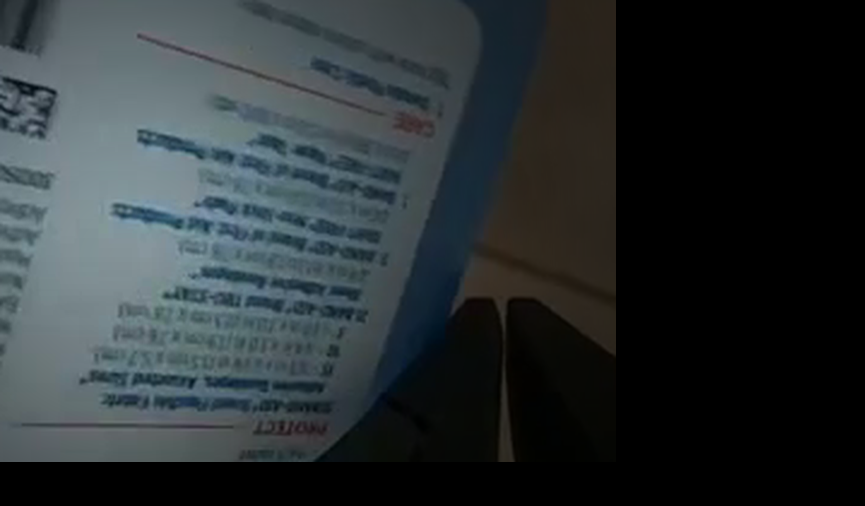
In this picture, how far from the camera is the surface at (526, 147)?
0.106 meters
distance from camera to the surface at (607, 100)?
0.103 meters
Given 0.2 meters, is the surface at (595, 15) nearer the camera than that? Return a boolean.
True
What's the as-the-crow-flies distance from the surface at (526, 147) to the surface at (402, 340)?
0.032 meters
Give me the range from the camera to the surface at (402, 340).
0.108 meters
